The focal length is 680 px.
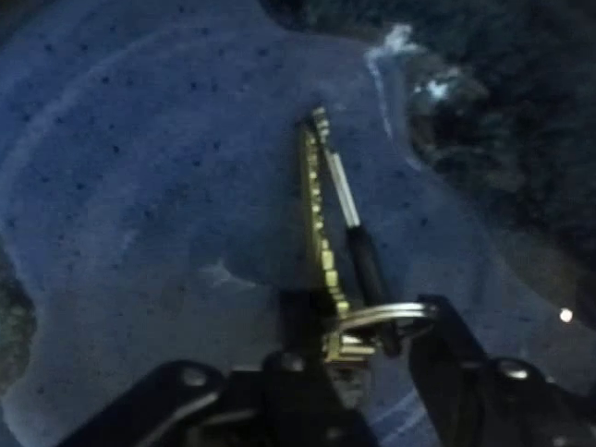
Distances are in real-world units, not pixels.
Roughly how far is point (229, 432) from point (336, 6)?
83 mm

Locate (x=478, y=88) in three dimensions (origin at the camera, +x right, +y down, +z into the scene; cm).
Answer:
(3.8, -2.9, 14.9)

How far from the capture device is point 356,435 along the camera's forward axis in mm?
98

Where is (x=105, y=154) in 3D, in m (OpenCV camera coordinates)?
(-0.044, -0.016, 0.154)

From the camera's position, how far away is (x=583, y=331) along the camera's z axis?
0.172 m

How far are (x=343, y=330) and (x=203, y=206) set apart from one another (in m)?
0.046

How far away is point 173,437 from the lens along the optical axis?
0.102 m

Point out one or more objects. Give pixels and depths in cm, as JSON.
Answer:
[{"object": "key holder", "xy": [367, 264], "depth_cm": 16.5}, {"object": "dark blue bowl", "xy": [139, 156], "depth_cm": 15.7}, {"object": "brass-coloured toothed key", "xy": [320, 229], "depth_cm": 16.4}]

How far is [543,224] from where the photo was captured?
16.8cm

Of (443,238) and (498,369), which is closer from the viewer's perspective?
(498,369)

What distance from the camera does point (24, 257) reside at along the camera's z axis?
0.518ft

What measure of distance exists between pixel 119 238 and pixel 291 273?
4.5 centimetres

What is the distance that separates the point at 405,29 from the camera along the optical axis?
140mm

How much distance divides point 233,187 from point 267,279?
0.090ft

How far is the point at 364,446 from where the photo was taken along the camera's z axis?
0.096 meters

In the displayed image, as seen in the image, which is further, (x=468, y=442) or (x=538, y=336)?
(x=538, y=336)

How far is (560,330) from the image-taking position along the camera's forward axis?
0.175 m

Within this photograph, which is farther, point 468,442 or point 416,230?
point 416,230
